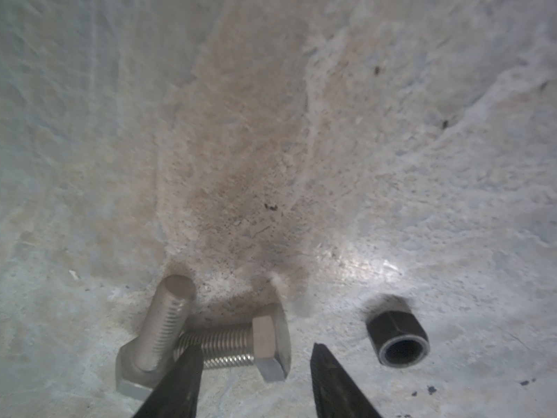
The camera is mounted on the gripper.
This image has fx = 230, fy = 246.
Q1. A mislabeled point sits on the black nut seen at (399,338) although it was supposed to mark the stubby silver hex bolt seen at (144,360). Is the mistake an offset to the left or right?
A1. right

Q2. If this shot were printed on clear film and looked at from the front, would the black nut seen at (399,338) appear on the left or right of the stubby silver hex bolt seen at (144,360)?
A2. right

